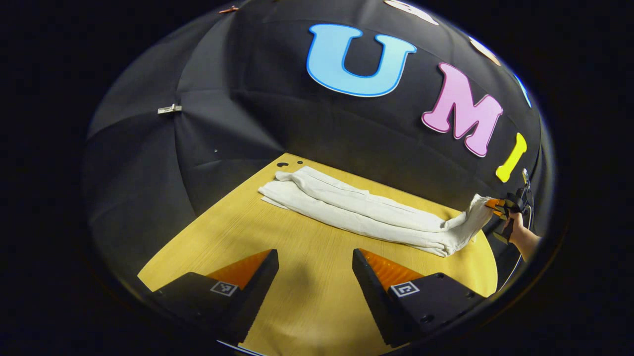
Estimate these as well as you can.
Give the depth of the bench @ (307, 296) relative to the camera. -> Estimated at 195 millimeters.
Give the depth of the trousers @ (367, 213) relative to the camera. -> Estimated at 420 millimeters.
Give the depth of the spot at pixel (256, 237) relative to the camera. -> Estimated at 282 millimeters.
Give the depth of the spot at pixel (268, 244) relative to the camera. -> Estimated at 275 millimeters.
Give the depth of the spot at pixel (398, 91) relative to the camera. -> Estimated at 343 millimeters.
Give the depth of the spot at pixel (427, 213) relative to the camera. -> Estimated at 460 millimeters.
